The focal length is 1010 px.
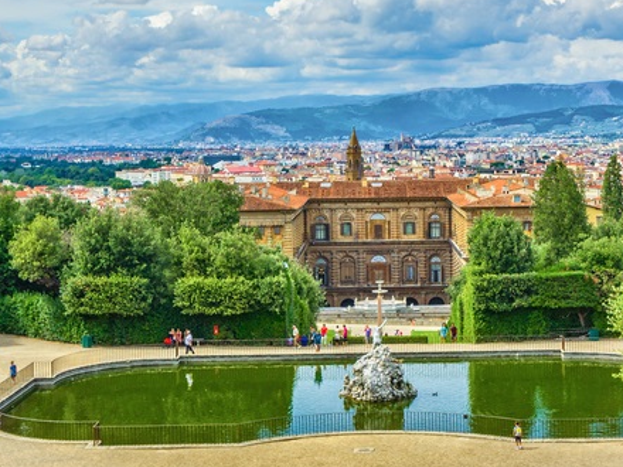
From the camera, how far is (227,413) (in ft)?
111

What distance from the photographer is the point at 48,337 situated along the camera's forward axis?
48181 millimetres

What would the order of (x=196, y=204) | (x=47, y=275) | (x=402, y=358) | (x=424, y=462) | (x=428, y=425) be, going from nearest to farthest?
(x=424, y=462)
(x=428, y=425)
(x=402, y=358)
(x=47, y=275)
(x=196, y=204)

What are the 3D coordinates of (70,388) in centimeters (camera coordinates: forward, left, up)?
(3829, 903, -581)

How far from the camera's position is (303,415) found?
33073 millimetres

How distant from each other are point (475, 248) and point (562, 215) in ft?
42.6

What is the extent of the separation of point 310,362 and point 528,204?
4096cm

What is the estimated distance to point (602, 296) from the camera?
154 feet

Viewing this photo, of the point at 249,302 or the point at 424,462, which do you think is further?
the point at 249,302

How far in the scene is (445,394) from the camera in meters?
36.2

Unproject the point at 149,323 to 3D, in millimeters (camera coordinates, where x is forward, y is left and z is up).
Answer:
(46458, 7385, -4106)

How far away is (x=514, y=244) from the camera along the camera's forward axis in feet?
161

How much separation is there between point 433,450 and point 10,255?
30.3 metres

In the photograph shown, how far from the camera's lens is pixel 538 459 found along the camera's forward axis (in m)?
26.7

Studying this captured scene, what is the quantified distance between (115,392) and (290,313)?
12047 mm

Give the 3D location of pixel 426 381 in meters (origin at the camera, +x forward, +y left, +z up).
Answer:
(38.41, -4.42, -5.66)

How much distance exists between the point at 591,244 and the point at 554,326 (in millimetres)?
4722

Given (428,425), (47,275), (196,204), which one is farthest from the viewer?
(196,204)

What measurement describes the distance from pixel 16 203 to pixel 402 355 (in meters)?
28.7

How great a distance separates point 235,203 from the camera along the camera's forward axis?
68.1m

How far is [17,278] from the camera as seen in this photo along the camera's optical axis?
51659mm

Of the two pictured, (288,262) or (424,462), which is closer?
(424,462)

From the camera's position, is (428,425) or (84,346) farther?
(84,346)
